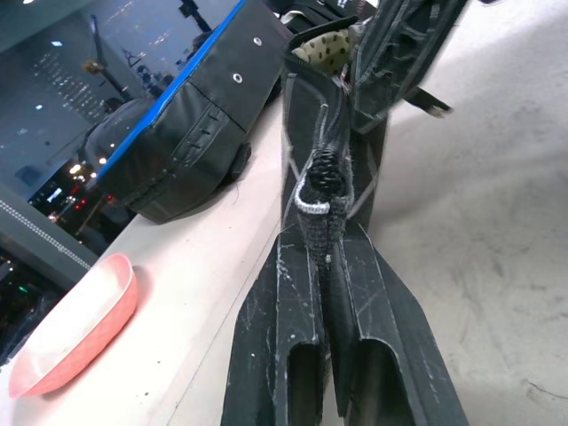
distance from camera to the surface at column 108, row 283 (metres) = 0.39
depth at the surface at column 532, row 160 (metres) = 0.18
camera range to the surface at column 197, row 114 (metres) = 0.39
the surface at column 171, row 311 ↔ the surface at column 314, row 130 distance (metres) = 0.26
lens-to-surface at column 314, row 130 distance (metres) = 0.10
